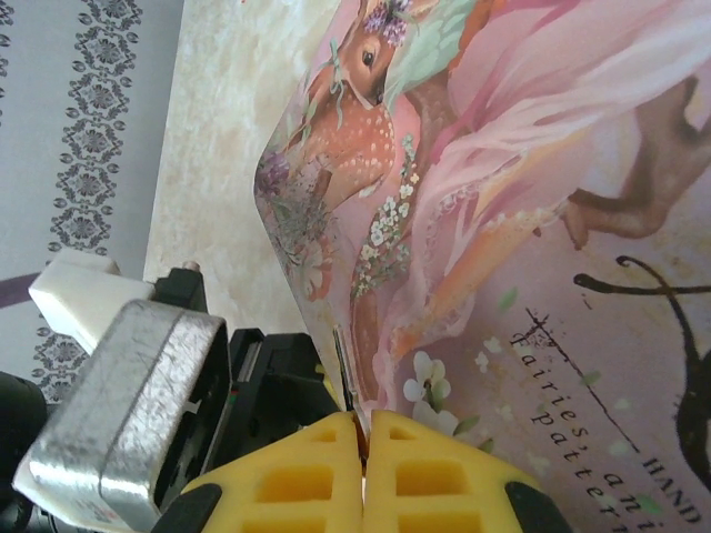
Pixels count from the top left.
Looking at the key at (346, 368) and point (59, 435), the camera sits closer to point (59, 435).
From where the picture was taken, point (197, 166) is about 46.4 centimeters away.
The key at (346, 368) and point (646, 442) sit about 6.6 centimeters from each other.
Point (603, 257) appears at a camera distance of 7.0 centimeters.
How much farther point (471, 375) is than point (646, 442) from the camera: 2.1 centimeters.
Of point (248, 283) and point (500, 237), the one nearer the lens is point (500, 237).
